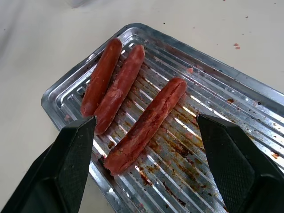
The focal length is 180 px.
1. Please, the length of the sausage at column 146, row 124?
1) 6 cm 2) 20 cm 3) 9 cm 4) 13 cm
3)
